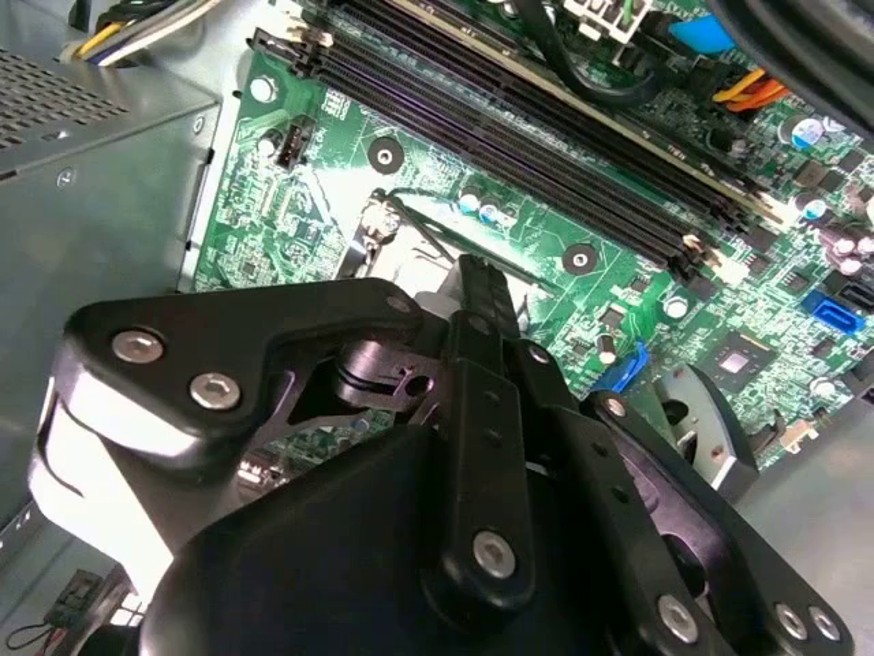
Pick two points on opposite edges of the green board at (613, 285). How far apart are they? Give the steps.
Real span ≈ 23.5 cm
Edge pixels: (226, 170), (858, 358)
Span in the image = √((858 - 226)² + (358 - 170)²) = 659 px
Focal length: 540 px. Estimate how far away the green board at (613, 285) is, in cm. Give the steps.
Depth = focal length × real span / span in the image = 540 × 23.5 / 659 = 19.3 cm
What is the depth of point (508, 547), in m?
0.065
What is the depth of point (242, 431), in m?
0.069
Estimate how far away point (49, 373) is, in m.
0.158
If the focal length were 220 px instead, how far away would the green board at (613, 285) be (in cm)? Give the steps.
Depth = focal length × real span / span in the image = 220 × 23.5 / 659 = 7.8 cm
